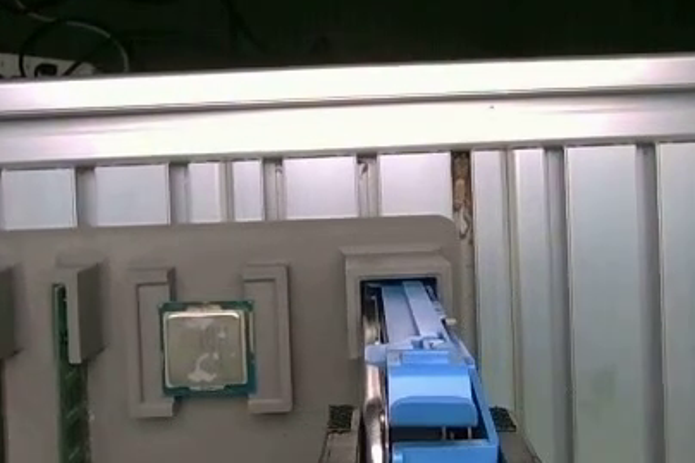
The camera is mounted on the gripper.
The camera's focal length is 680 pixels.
> will need to grip the processor chip, how wide is it
35 mm or so.
> Please report the distance between the lens and the processor chip.
Depth: 267 mm.
